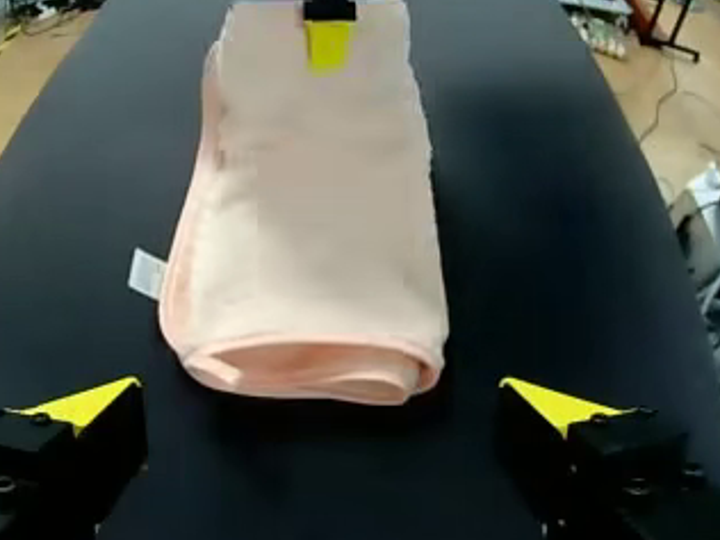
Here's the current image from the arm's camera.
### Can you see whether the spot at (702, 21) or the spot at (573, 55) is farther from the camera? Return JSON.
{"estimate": "spot at (702, 21)"}

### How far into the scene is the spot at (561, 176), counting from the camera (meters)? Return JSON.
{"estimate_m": 0.419}

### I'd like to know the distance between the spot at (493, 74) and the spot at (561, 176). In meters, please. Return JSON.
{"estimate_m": 0.154}

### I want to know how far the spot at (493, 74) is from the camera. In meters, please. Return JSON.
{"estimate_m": 0.492}

